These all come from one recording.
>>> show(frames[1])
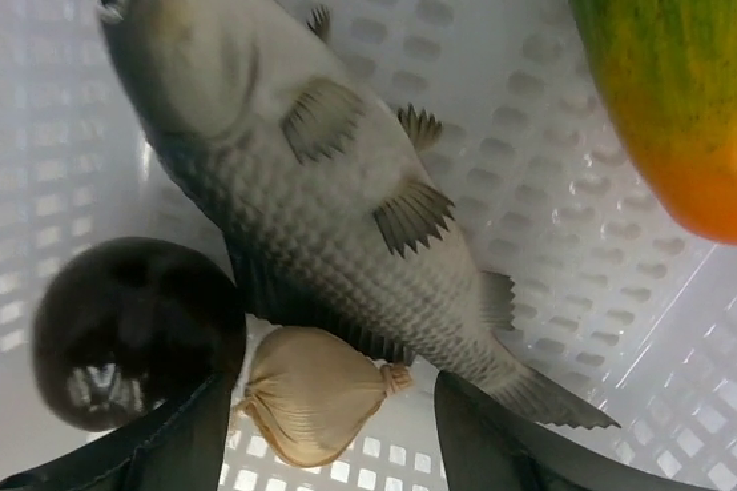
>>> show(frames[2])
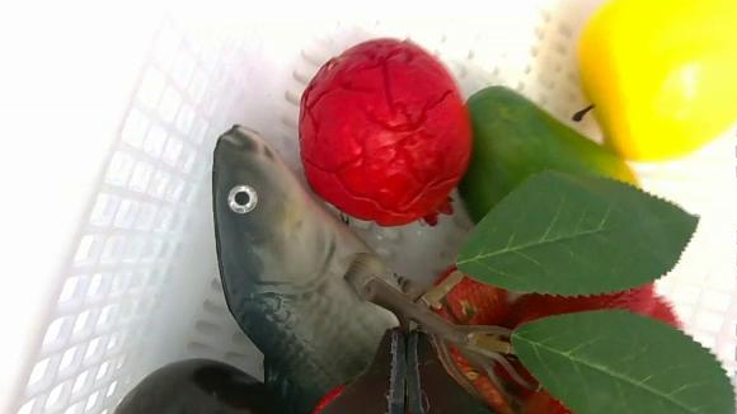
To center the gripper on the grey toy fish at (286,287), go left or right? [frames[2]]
Left
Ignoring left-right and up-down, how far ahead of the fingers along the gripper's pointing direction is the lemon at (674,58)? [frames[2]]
0.113 m
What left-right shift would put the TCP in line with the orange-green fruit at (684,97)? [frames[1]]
0.071 m to the right
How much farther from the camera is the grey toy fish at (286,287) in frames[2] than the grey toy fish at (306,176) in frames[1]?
0.056 m
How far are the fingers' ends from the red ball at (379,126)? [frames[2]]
0.069 m
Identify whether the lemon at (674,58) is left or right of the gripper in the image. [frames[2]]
Right
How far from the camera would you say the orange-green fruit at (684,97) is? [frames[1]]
0.103 m
